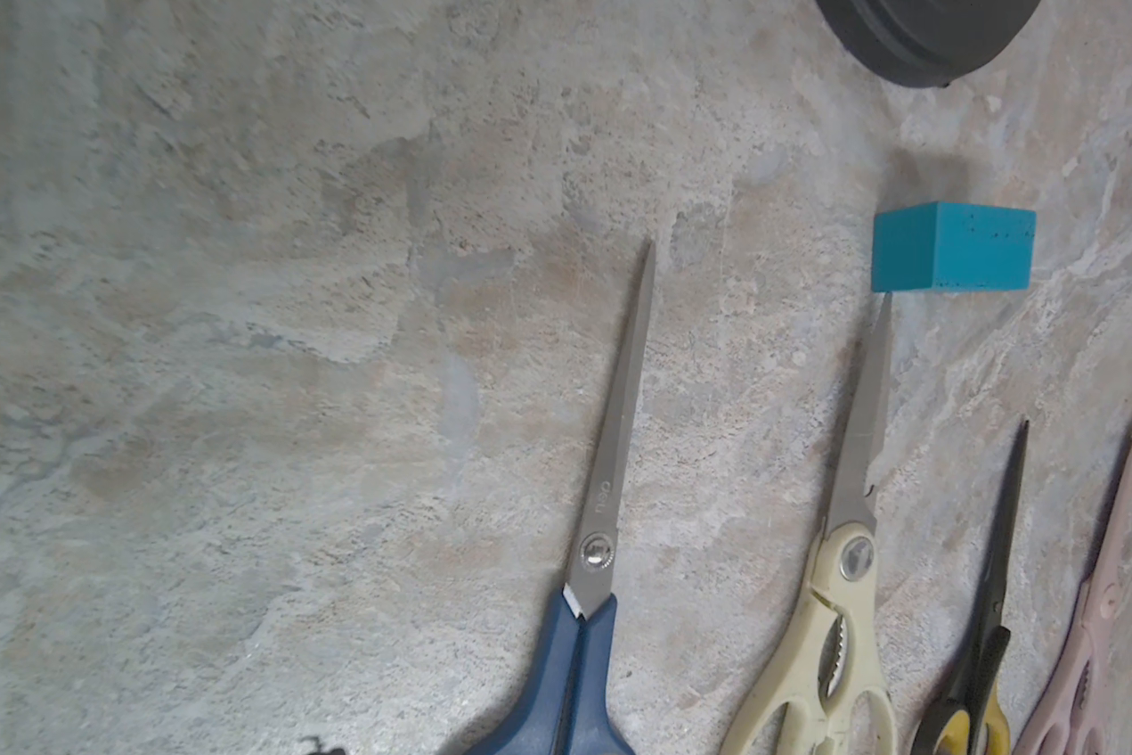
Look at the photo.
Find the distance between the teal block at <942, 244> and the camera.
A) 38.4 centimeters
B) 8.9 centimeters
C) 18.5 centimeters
C)
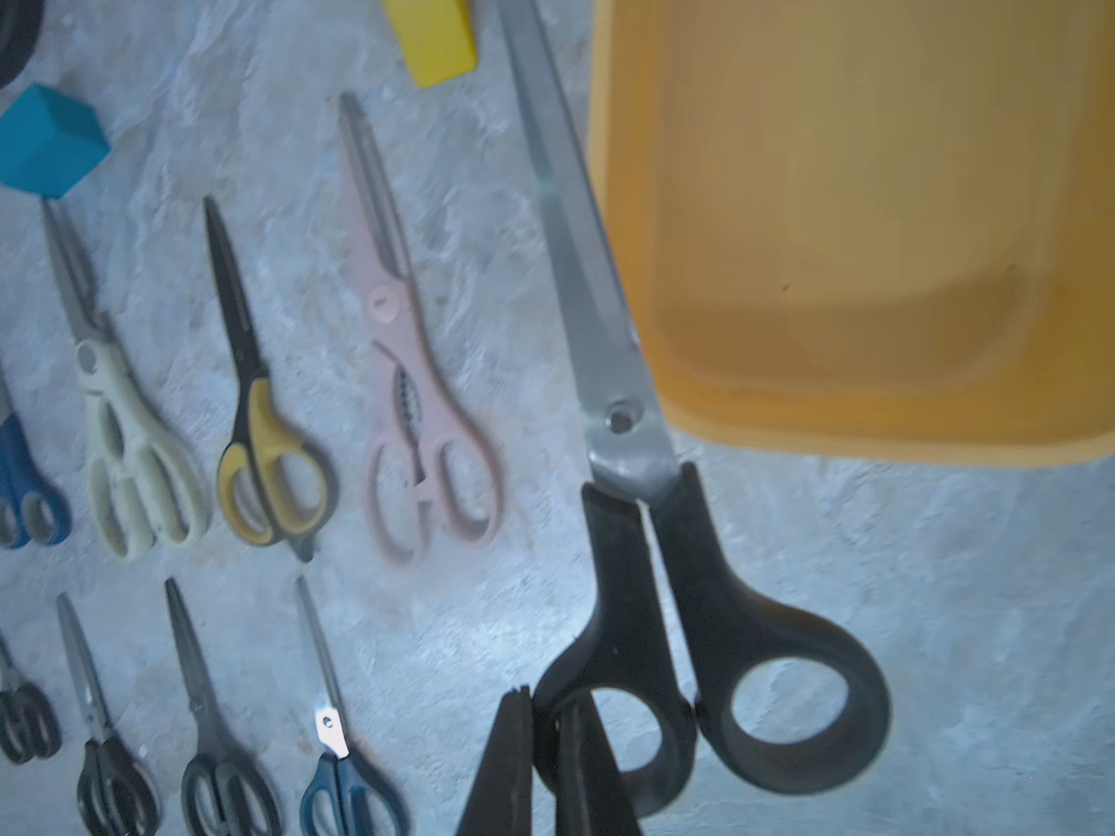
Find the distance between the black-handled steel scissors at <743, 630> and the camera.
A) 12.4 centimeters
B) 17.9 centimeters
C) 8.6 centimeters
C)
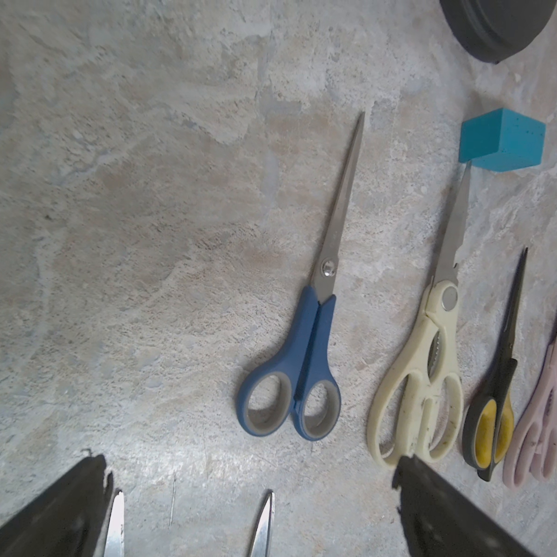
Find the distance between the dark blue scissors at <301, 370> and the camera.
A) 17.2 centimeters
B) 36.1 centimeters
A)
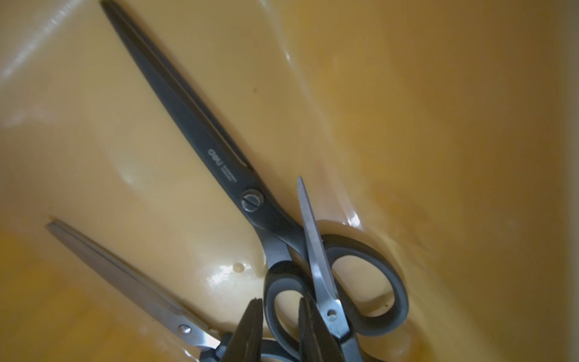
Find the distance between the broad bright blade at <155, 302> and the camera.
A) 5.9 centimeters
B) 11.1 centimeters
B)
